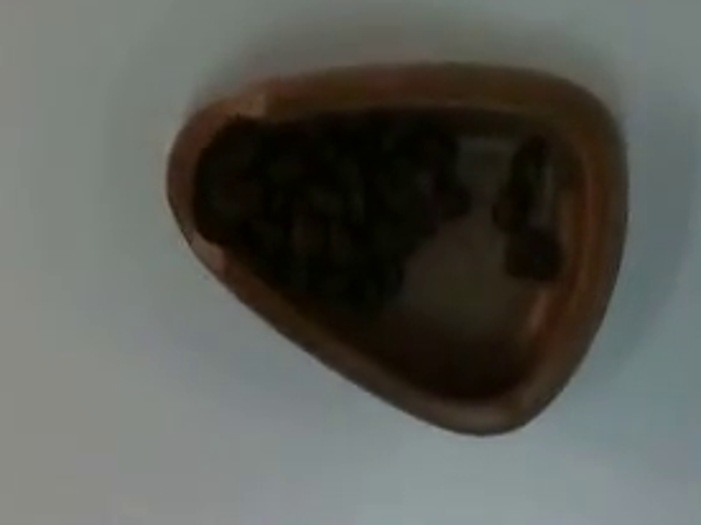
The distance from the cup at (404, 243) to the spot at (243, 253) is 0.035m.
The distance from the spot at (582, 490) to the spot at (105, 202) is 0.123m.
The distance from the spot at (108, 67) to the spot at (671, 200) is 0.126m.
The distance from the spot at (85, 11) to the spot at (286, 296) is 0.079m.
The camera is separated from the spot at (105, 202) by 0.346m.
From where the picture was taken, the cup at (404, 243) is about 0.336m away.
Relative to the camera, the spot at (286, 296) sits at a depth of 0.325m.
